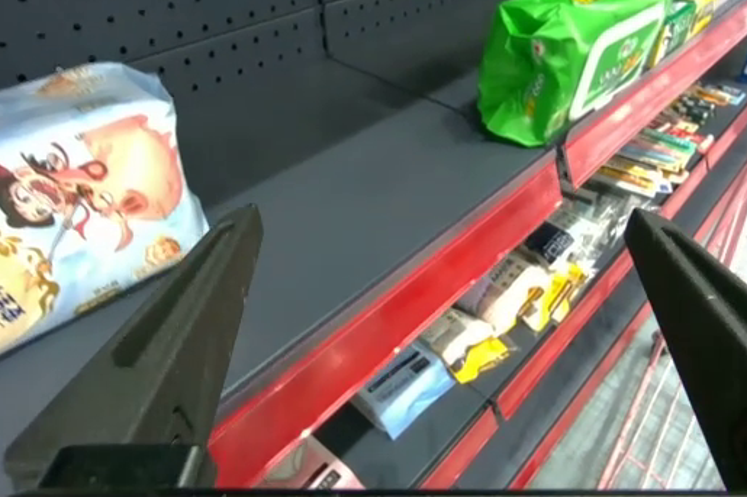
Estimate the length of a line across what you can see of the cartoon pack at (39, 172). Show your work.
Physical span ~ 12.6 cm
Opposite edges: (14, 86), (81, 311)
Span in pixels = sqrt((81 - 14)**2 + (311 - 86)**2) = 235 px
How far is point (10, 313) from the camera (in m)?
0.24
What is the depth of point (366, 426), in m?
0.65
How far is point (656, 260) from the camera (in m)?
0.12
